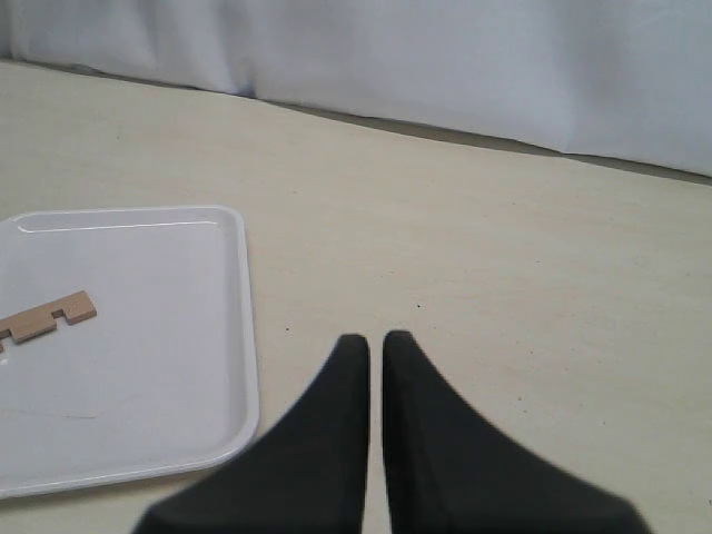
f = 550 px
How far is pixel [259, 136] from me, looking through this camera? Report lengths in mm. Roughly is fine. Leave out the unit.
629
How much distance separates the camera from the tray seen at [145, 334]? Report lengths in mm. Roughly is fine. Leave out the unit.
361
